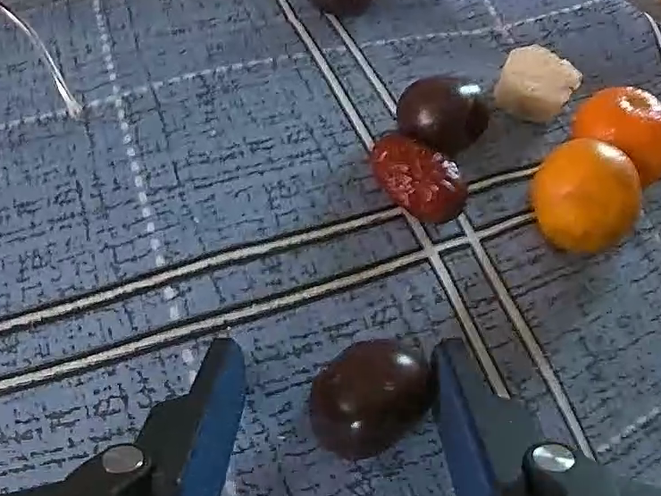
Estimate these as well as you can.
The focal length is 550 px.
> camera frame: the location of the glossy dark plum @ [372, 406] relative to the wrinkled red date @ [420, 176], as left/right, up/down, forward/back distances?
16 millimeters to the left / 48 millimeters down / 44 millimeters back
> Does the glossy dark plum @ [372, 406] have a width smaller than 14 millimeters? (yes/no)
No
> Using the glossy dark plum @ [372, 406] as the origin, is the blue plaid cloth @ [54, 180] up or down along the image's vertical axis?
Up
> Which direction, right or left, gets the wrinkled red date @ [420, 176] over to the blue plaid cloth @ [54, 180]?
Left
